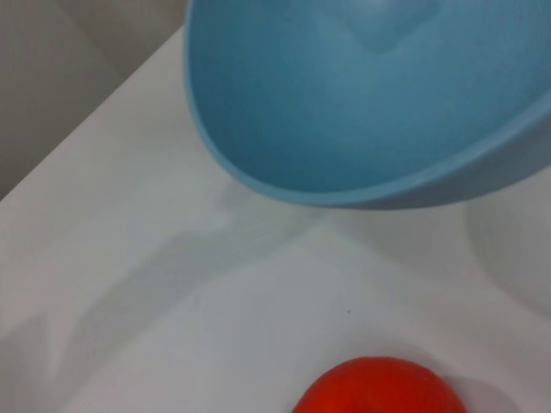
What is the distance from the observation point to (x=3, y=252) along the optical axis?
1.794ft

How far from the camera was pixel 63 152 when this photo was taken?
0.613 m
